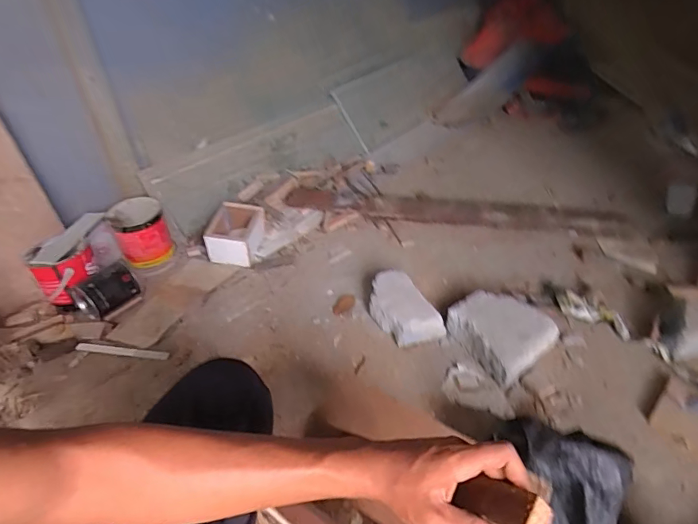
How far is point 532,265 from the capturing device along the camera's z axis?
1.249 m

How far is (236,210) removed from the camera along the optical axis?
1351 millimetres

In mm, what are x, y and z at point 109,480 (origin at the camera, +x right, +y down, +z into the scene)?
(-175, 160, 327)

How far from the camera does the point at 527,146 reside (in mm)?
1889

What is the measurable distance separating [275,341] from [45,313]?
631 mm

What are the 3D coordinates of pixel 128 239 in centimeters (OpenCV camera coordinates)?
(-62.3, -6.3, 126.5)

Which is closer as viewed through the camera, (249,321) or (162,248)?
(249,321)

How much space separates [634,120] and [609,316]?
1.413m

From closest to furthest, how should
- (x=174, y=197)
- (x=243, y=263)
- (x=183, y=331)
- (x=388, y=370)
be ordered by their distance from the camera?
(x=388, y=370)
(x=183, y=331)
(x=243, y=263)
(x=174, y=197)

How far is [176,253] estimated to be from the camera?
4.453 feet

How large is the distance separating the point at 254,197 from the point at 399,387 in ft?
2.917

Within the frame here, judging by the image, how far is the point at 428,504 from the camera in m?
0.358

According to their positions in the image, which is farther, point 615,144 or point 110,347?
point 615,144

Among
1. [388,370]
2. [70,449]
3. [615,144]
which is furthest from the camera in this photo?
[615,144]

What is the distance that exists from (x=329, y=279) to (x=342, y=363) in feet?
0.979

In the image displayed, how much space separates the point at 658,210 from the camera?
1.423m

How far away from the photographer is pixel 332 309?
1154mm

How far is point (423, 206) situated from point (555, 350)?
654 mm

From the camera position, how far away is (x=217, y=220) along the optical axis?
4.475 feet

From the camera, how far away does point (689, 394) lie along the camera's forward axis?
866 mm

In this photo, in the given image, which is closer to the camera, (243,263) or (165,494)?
(165,494)

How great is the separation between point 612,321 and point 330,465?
0.896 meters

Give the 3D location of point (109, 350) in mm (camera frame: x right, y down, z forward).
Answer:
(-572, 210, 1067)
